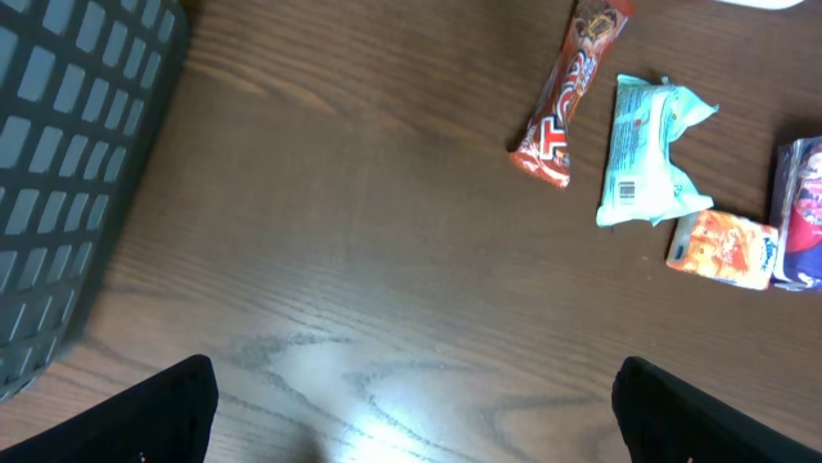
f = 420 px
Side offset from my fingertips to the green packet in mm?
right: 184 millimeters
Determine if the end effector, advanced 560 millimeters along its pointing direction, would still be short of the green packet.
no
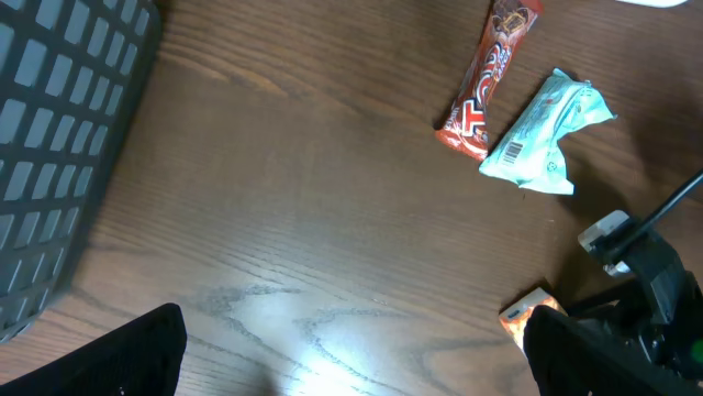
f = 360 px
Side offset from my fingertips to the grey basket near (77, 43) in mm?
left: 184 millimeters
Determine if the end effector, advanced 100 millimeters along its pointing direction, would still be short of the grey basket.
yes
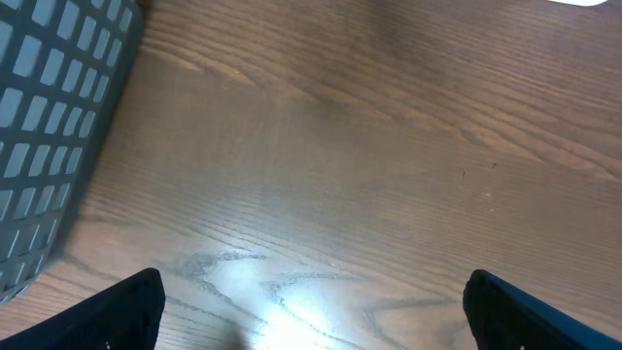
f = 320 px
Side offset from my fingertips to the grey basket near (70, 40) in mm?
left: 185 millimeters
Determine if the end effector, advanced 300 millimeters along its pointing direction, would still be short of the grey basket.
no
